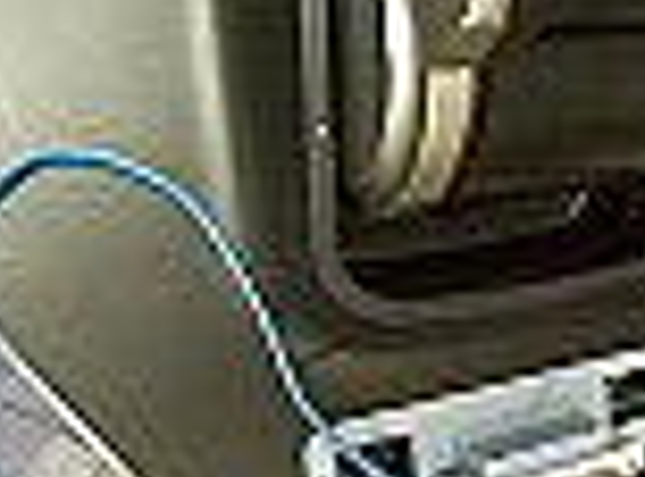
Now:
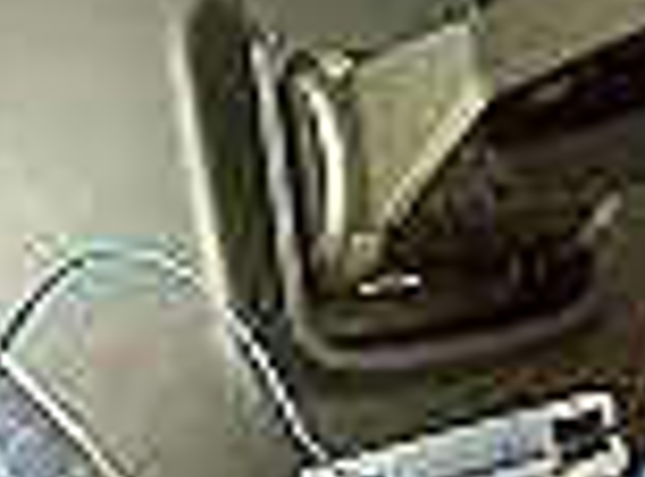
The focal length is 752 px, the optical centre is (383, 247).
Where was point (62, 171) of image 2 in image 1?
[20, 32]
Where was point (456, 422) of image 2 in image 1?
[498, 378]
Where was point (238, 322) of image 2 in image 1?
[249, 252]
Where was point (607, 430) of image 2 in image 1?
out of view
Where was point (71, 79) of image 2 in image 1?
out of view
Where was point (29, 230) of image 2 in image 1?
out of view
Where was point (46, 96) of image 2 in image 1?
out of view
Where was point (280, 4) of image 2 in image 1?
out of view
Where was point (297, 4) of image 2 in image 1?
out of view
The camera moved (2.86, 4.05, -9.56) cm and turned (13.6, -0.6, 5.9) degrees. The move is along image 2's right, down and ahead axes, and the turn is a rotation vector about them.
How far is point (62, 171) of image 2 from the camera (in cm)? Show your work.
In image 1: (20, 32)
Lens distortion: small
Without the rotation = (20, 32) rotated by (-13.6, 0.6, -5.9) degrees = (31, 252)
Disparity in y = 252 − 171 = 81 px
Pixels from centre = 252 − 247 = 5 px
Depth = (focal length × move down − pixels from centre × move ahead) / disparity = (752 × 4.05 − 5 × (-9.56)) / 81 = (3045.6 − (-47.8)) / 81 = 3093.4 / 81 = 38.2 cm
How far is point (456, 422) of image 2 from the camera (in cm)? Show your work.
In image 1: (498, 378)
Lens distortion: small
Without the rotation = (498, 378) rotated by (-13.6, 0.6, -5.9) degrees = (538, 559)
Disparity in y = 559 − 422 = 137 px
Pixels from centre = 559 − 247 = 312 px
Depth = (focal length × move down − pixels from centre × move ahead) / disparity = (752 × 4.05 − 312 × (-9.56)) / 137 = (3045.6 − (-2982.72)) / 137 = 6028.32 / 137 = 44.0 cm
